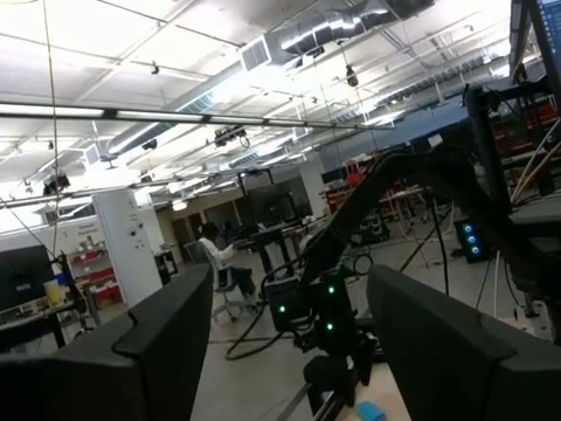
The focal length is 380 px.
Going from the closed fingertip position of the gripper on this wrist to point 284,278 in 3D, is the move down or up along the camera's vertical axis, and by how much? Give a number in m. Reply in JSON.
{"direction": "down", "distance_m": 0.090}

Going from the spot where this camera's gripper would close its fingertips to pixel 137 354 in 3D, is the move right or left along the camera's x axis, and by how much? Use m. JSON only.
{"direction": "left", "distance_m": 0.025}

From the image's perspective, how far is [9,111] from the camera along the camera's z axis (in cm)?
308.2

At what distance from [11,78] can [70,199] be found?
1871 mm

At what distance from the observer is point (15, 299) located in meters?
2.63

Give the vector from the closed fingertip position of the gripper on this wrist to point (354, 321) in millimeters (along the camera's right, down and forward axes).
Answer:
(119, 163, 523)

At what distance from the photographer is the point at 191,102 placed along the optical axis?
429.9 centimetres

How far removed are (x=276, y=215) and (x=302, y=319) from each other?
4125mm

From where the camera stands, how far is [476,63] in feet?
17.08

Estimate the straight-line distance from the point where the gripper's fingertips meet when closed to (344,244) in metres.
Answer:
0.51

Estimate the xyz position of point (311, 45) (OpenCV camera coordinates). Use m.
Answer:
(0.293, -1.598, 3.690)

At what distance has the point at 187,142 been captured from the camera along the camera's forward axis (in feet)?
16.91

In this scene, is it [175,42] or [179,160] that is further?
[179,160]

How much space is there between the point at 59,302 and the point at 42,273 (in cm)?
28.1

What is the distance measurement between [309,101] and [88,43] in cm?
295.1

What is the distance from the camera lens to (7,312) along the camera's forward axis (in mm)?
2538

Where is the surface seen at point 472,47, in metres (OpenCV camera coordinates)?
(2.513, -2.139, 5.113)

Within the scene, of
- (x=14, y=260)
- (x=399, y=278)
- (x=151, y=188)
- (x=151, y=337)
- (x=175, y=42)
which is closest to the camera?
(x=151, y=337)

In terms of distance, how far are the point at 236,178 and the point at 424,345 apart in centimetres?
517.3

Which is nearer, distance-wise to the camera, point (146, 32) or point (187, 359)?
point (187, 359)

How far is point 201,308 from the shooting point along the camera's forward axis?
0.290ft

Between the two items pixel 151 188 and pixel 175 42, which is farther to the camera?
pixel 151 188

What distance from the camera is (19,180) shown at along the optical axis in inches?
193.61

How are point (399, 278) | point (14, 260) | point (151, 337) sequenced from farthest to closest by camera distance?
point (14, 260)
point (399, 278)
point (151, 337)

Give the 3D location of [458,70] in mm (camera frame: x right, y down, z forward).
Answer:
(2406, -1893, 5275)

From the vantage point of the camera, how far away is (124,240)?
4.15 metres

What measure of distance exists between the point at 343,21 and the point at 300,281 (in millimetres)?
3491
